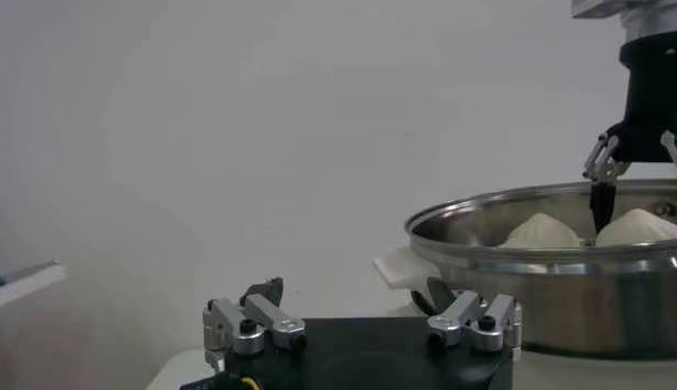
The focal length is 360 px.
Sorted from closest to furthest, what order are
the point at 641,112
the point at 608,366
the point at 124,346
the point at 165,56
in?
the point at 608,366 < the point at 641,112 < the point at 165,56 < the point at 124,346

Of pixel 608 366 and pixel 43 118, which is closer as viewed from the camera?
pixel 608 366

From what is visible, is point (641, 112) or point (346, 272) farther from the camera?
point (346, 272)

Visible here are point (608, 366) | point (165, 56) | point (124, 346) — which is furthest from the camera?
point (124, 346)

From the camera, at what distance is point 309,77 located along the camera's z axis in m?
0.63

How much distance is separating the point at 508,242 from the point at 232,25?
1.810 feet

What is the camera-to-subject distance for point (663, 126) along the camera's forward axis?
0.33m

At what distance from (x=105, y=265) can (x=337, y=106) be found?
51.4cm

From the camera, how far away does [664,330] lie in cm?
21.6

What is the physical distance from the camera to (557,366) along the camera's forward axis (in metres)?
0.24

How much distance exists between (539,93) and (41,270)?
2.810ft

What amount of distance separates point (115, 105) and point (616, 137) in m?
0.73

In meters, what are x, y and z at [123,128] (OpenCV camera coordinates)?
(-0.381, -0.117, 0.631)

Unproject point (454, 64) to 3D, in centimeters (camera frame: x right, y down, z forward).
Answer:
(20.3, -23.0, 63.5)

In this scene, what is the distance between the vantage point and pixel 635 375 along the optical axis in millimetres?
225

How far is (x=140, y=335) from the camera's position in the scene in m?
0.67

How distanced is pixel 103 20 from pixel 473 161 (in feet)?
2.27

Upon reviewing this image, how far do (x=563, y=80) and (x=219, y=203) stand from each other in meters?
0.66

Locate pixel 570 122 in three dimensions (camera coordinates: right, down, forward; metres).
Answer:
(0.419, -0.131, 0.649)

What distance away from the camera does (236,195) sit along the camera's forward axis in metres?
0.65

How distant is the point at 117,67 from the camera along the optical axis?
2.035ft

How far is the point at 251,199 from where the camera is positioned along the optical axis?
2.130 feet

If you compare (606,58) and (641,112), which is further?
(606,58)
